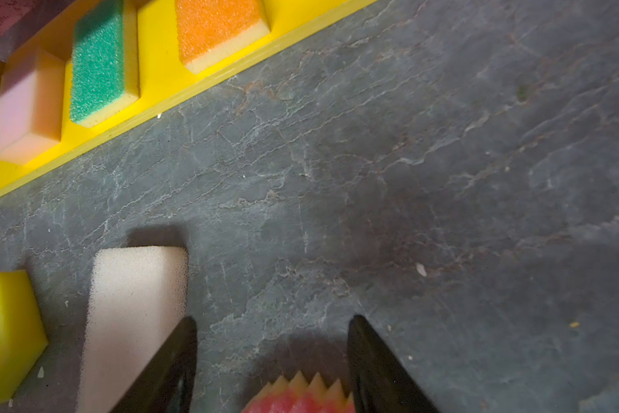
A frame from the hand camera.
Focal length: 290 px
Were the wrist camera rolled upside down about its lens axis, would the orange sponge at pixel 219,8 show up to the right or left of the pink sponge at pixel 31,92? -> left
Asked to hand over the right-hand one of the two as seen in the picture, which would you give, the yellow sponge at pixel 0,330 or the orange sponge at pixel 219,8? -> the orange sponge
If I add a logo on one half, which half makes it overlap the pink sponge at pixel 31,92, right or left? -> left
